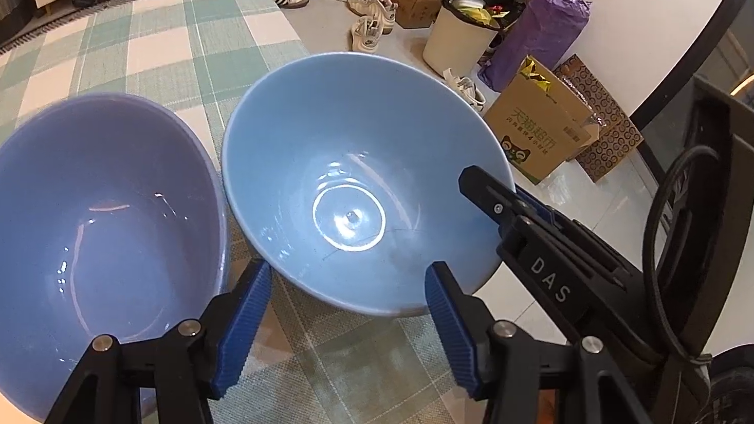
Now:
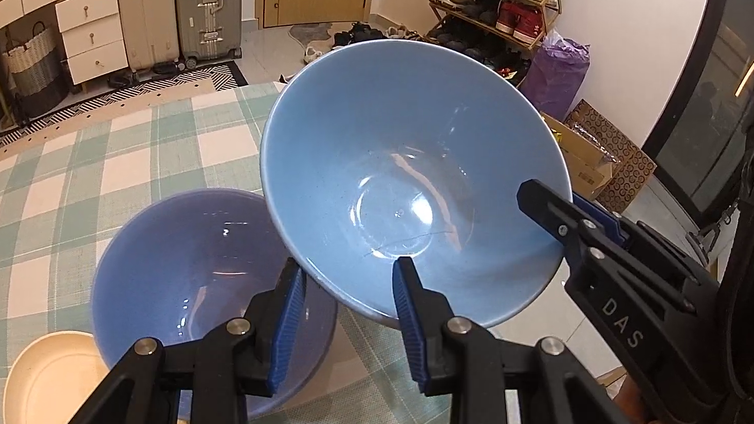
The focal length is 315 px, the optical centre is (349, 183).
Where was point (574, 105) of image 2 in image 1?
[566, 58]
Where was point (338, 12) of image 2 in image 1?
out of view
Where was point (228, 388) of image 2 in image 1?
on the gripper
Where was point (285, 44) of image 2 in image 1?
out of view
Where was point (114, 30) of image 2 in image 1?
out of view
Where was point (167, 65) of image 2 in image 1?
out of view
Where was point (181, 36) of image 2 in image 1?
out of view
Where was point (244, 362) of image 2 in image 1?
on the gripper
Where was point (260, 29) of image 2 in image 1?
out of view
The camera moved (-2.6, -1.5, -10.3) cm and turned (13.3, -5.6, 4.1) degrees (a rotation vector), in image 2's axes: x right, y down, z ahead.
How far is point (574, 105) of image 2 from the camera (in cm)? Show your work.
Same point in image 1: (566, 58)
Lens distortion: too large to triangulate
Depth by eye ≈ 160.4 cm
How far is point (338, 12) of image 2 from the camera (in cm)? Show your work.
Same point in image 1: out of view, so can't triangulate
Depth by eye ≈ 290.4 cm
